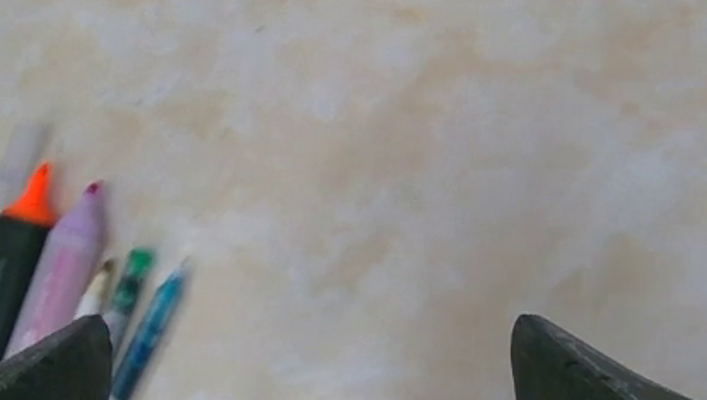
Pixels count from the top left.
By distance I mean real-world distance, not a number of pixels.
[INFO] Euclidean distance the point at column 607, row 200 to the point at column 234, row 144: 15.6 cm
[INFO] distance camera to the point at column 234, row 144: 32.5 cm
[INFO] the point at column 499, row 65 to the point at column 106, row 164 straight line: 18.1 cm
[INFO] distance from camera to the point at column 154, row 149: 33.5 cm
